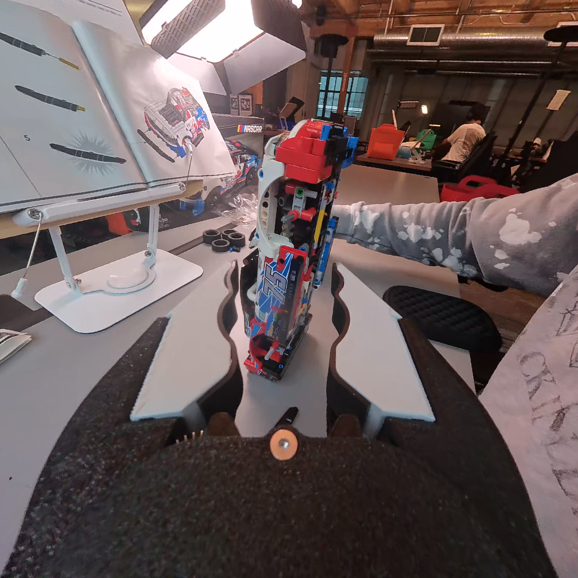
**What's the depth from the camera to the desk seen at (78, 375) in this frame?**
Approximately 0.289 metres.

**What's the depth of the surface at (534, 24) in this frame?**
Approximately 4.223 metres.

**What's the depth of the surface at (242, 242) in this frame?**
Approximately 0.593 metres.

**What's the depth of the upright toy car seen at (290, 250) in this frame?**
Approximately 0.198 metres.

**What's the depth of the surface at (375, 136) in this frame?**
Approximately 2.513 metres.

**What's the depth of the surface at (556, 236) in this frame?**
Approximately 0.310 metres.

